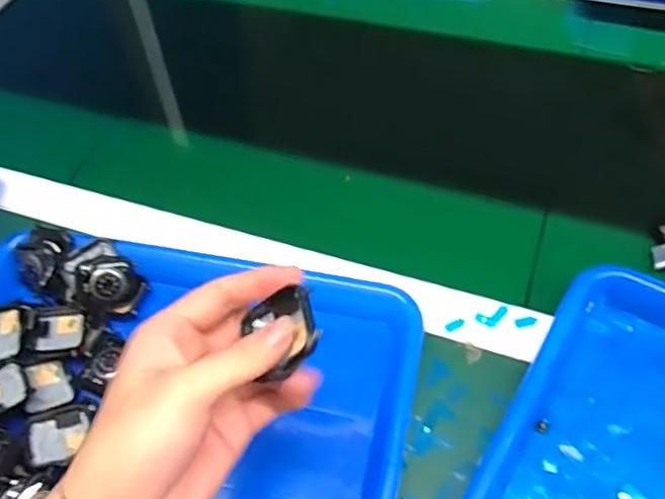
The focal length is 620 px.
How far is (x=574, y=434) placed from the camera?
0.39 metres

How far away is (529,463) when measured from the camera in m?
0.39

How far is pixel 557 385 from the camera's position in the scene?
410mm

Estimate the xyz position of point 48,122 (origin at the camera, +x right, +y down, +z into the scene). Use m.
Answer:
(-0.391, -0.171, 0.827)

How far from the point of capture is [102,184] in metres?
0.95

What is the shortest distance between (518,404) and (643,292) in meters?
0.12

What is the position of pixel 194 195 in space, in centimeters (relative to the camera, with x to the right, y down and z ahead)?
(-24.6, -9.2, 107.6)

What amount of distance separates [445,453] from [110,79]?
75.3 cm

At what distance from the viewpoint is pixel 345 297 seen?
435 mm

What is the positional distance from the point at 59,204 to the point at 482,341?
42.1 cm

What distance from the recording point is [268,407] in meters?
0.31

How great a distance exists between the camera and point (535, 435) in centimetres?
39.4

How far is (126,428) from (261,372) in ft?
0.20

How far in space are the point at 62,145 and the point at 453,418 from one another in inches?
27.56

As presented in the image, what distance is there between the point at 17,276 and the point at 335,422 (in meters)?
0.27

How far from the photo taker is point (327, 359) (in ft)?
1.38

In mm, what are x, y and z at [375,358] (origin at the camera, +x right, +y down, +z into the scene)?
(27, 75, 418)

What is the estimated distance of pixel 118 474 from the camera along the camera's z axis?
0.25 metres
